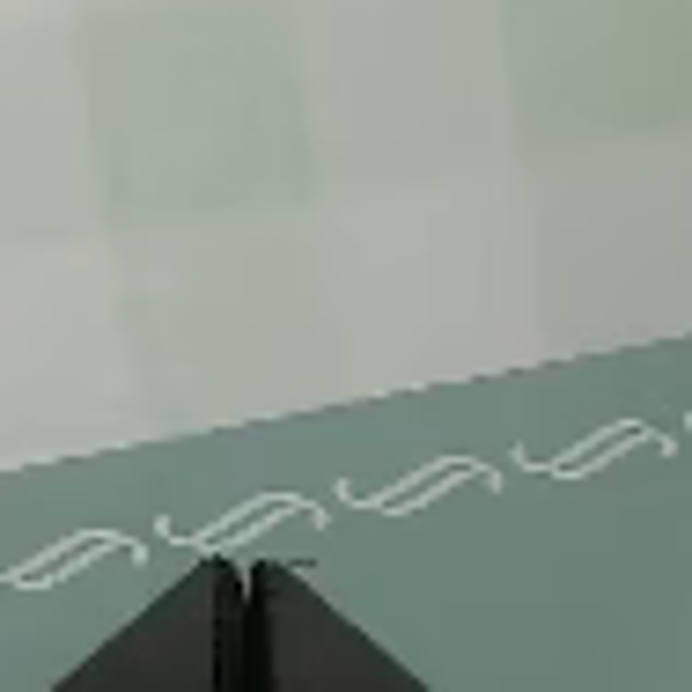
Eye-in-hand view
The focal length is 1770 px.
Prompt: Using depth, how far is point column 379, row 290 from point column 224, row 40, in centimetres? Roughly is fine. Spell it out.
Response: Five centimetres

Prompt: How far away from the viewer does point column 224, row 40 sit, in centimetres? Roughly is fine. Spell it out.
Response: Thirty-two centimetres

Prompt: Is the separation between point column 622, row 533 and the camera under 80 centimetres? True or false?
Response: True

